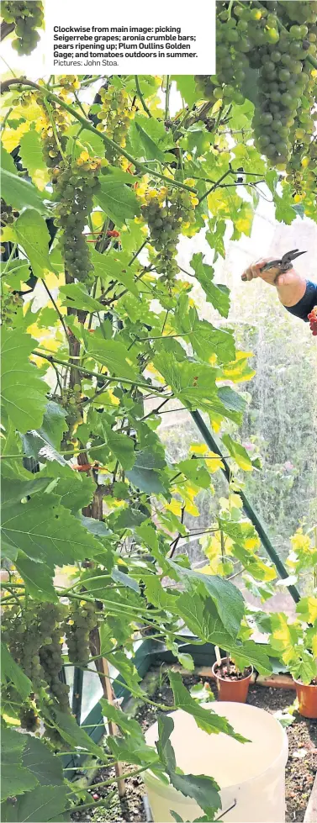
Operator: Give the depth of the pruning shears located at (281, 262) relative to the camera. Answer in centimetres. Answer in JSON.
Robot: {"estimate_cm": 278.4}
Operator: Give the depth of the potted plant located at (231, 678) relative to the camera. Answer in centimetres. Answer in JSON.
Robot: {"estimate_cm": 358.2}
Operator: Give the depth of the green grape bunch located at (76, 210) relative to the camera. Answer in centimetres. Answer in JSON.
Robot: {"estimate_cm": 165.6}
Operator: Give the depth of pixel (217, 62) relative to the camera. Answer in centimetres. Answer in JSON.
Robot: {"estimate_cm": 142.1}
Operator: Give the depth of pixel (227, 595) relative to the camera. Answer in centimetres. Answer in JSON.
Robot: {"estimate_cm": 156.1}
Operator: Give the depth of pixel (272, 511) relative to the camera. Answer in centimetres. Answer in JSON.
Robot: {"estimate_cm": 371.2}
